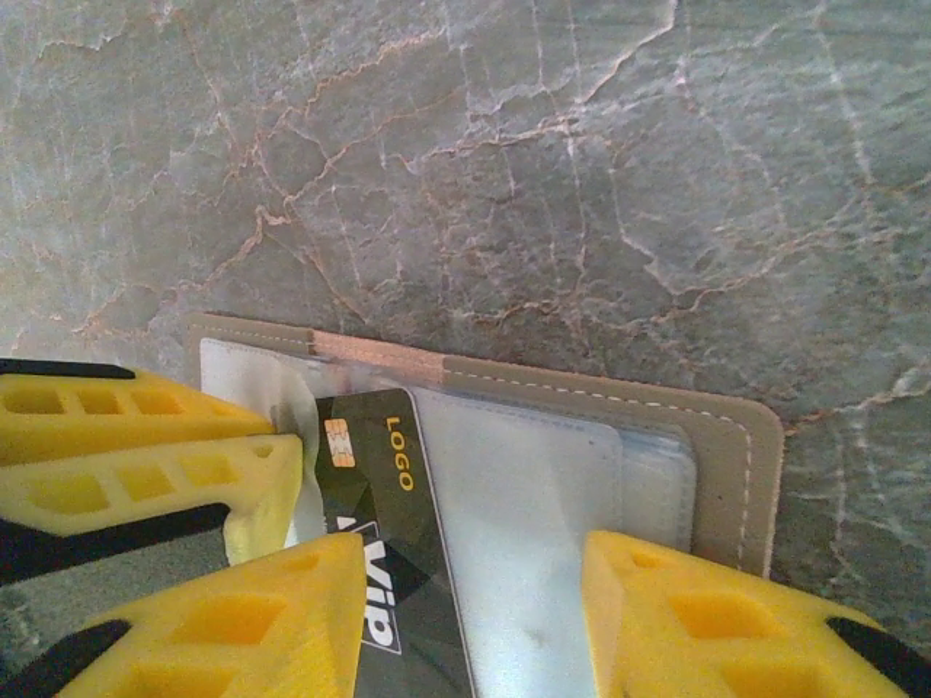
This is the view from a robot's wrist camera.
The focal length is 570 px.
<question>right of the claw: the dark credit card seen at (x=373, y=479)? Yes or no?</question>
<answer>No</answer>
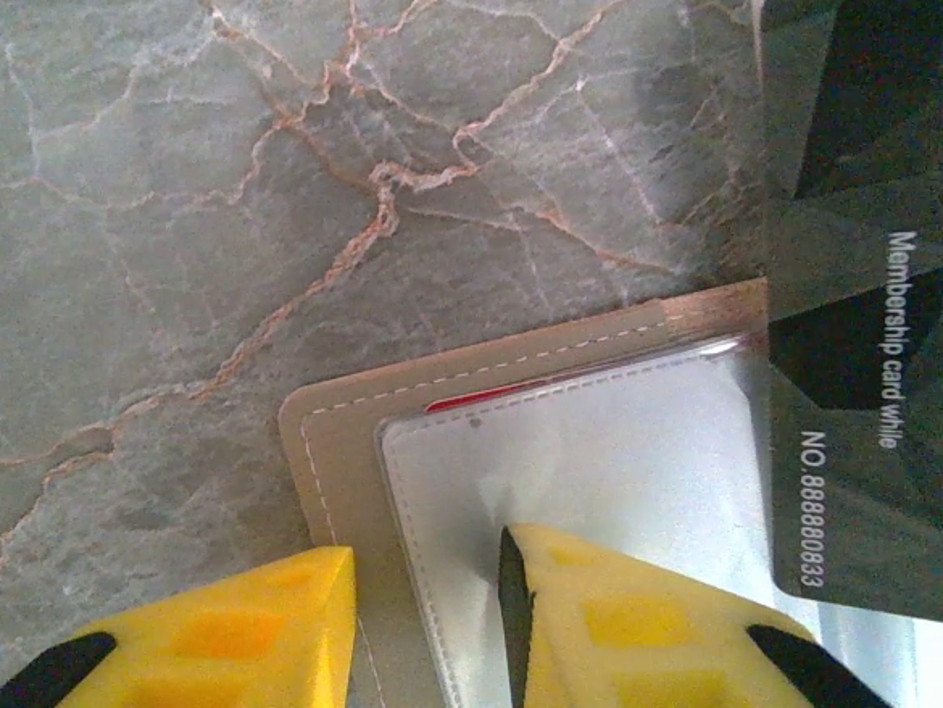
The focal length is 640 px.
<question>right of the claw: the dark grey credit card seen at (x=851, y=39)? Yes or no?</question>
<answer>Yes</answer>
